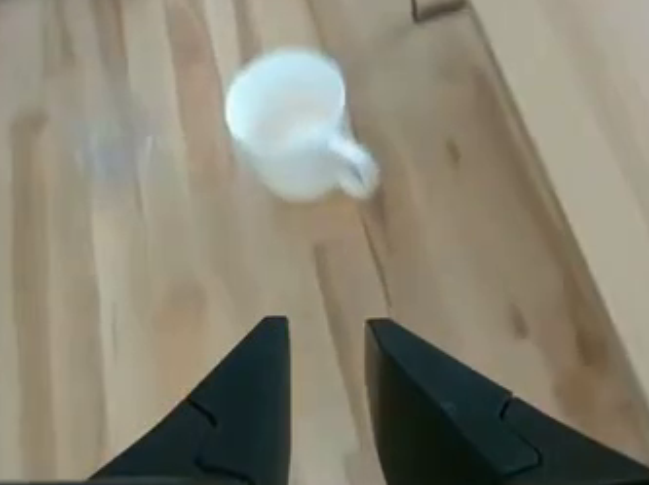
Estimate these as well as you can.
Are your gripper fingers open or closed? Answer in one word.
Open
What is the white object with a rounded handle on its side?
A white mug
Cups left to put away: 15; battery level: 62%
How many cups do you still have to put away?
There are 15 cups left to put away.
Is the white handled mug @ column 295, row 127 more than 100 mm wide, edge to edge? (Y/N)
N
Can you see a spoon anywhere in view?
No, there isn't one.
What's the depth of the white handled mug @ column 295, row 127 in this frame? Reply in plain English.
It's about 450 mm away.
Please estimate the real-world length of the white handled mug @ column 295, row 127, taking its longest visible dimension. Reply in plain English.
Probably 116 mm.
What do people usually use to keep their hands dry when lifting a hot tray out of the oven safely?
Oven gloves
